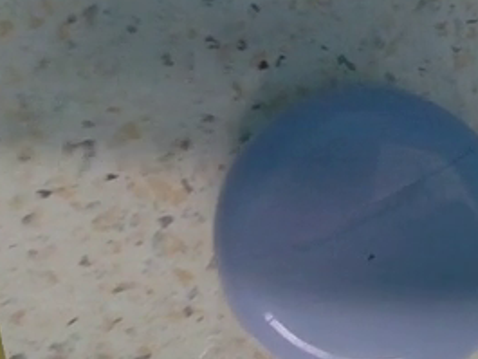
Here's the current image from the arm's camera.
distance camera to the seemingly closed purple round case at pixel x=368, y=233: 4 inches.
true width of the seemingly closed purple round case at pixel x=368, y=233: 2 inches.
